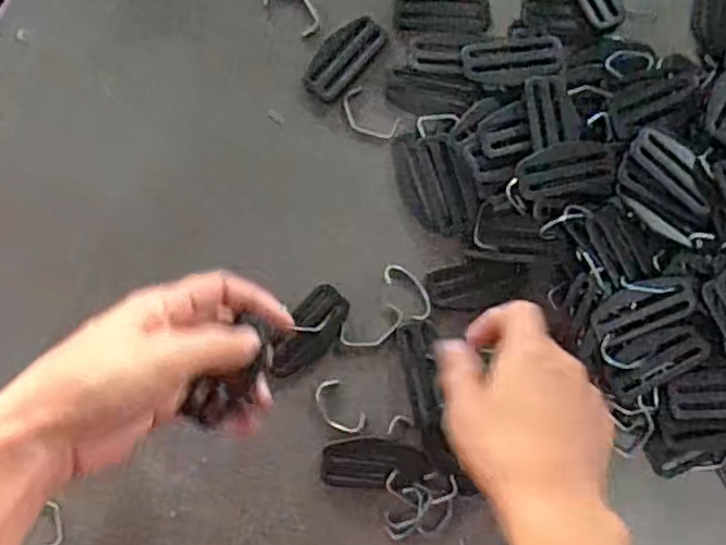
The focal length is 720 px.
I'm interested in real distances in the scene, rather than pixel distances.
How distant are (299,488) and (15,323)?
0.19 metres

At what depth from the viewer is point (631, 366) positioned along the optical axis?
1.362 ft

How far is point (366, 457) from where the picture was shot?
1.337 feet

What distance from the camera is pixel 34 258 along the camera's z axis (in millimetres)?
420

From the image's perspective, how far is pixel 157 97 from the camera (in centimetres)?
43.6

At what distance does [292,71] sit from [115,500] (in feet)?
0.88

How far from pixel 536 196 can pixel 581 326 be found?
0.261ft

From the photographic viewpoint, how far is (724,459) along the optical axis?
41.9cm

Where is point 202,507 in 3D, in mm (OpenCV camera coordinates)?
(-89, 131, 399)

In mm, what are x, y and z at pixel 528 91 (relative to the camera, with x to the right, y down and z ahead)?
(98, -107, 427)

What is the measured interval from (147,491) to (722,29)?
0.45m

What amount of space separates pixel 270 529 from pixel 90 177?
0.23m

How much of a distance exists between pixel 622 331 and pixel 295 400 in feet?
0.63

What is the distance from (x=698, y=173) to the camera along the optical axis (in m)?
0.41

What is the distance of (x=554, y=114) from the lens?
0.42 meters

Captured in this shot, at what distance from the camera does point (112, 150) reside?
1.412 feet

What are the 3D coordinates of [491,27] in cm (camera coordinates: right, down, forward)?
(7.8, -14.9, 44.0)

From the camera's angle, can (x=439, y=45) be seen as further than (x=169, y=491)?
Yes

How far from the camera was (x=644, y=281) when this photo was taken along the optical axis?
41.3 centimetres
